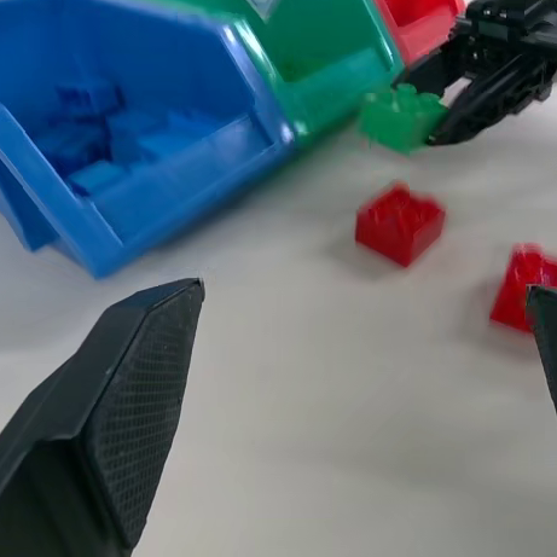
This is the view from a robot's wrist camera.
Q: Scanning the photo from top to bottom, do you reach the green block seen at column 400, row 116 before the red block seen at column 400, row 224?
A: yes
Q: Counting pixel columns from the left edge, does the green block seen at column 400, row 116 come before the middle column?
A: no
